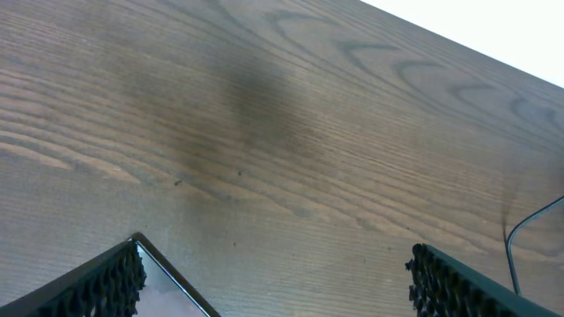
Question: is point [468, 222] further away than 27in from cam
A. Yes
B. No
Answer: B

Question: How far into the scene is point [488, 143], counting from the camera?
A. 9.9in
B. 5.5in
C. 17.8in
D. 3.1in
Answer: C

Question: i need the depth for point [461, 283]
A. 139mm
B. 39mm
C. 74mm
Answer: C

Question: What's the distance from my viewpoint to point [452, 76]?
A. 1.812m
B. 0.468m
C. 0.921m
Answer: B

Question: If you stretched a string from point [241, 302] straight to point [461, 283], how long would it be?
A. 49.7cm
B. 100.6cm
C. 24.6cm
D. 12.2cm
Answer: C

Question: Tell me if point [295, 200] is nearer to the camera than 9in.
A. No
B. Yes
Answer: A

